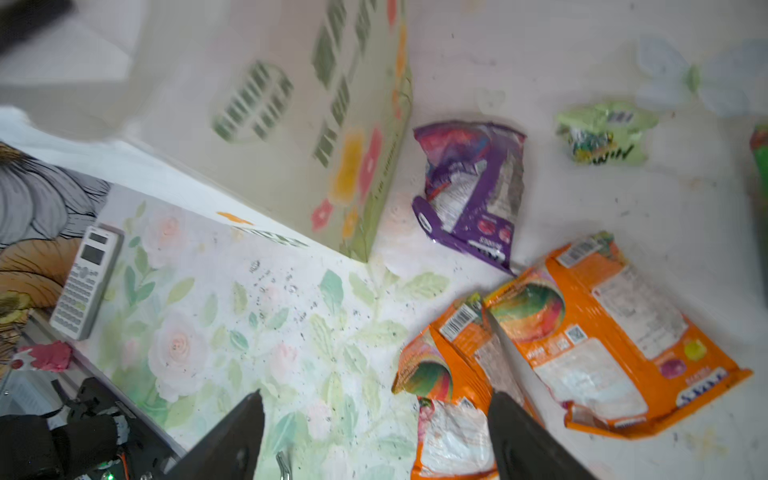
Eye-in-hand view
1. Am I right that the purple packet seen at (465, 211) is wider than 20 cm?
Nope.
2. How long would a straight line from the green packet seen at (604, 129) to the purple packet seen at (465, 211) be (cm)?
Approx. 13.1 cm.
